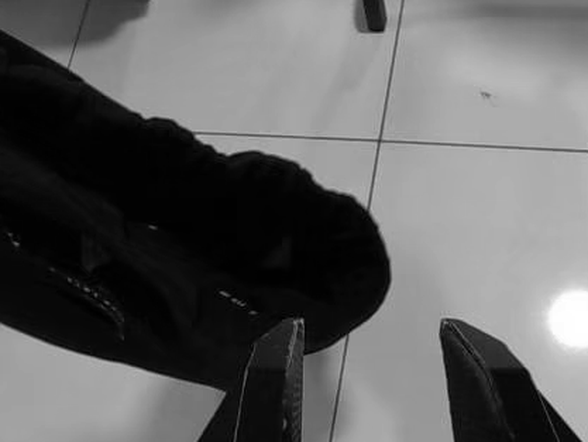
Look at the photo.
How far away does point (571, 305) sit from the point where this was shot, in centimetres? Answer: 68.5 centimeters.
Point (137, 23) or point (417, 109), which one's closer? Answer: Point (417, 109).
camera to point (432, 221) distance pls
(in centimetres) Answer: 77.1 centimeters.
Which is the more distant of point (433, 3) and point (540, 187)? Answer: Point (433, 3).
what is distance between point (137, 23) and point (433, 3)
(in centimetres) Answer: 51.2 centimeters.
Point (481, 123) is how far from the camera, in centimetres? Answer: 79.3 centimeters.
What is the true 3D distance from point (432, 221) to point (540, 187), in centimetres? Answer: 15.0 centimeters.
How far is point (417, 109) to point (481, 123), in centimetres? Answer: 9.3 centimeters.
